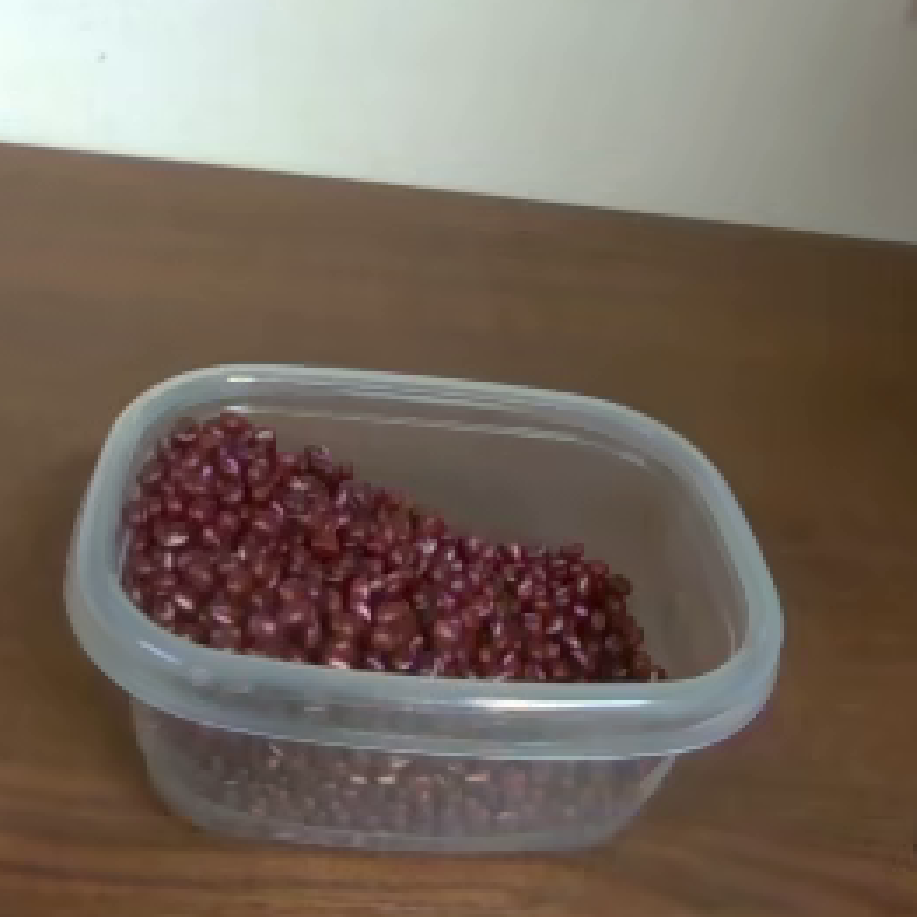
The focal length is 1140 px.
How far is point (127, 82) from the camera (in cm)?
59.6
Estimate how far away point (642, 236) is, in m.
0.628
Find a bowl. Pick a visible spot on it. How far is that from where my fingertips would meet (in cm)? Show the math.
Where the fingertips would meet: pixel (404, 739), depth ≈ 9.5 cm
Bowl: pixel (320, 757), depth ≈ 24.8 cm
Ahead = object depth − fingertip depth = 24.8 − 9.5 = 15.3 cm
Right of the fingertips ≈ -1.9 cm
Down from the fingertips ≈ 6.0 cm
Distance = √(ahead² + right² + down²) = √(15.3² + (-1.9)² + 6.0²) = 16.5 cm
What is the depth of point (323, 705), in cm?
22.5
